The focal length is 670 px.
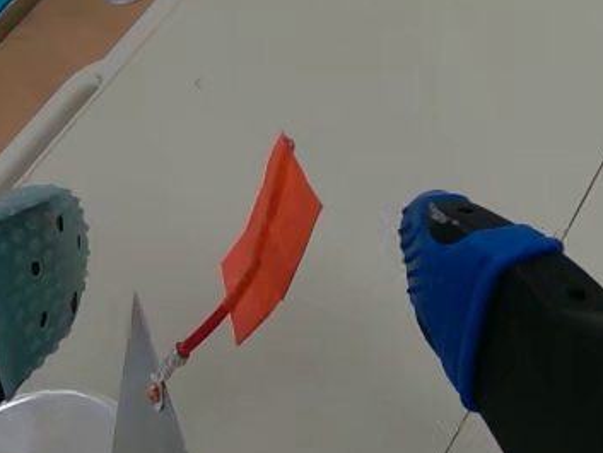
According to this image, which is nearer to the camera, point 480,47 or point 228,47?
point 480,47

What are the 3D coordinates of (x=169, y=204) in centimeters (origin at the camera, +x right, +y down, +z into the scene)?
(-6.2, -1.1, 31.5)

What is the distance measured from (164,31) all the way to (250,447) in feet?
0.782

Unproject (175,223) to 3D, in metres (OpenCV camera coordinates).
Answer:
(-0.058, -0.002, 0.308)

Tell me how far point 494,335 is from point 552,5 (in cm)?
24.3

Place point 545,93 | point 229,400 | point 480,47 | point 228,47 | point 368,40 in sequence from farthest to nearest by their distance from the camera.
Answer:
point 228,47, point 368,40, point 480,47, point 545,93, point 229,400

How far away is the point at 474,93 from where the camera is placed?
0.957ft

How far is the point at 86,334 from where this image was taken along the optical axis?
29.4cm

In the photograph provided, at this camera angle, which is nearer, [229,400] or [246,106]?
[229,400]

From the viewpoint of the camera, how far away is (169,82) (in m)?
0.355

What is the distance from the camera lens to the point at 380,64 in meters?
0.317

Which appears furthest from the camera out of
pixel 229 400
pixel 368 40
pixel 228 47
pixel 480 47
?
pixel 228 47

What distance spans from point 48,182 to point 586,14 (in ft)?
0.894

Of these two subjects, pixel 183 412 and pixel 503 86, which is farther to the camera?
pixel 503 86

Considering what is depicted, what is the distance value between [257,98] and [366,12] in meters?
0.071

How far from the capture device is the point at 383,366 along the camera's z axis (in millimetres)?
245

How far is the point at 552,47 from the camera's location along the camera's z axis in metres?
0.290

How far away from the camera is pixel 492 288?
0.338 ft

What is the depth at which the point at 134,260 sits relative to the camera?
12.04 inches

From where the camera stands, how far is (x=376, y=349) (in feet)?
0.819

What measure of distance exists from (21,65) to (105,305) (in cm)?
58.7

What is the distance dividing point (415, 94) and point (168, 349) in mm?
155

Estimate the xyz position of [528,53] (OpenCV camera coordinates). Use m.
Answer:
(0.101, -0.077, 0.292)
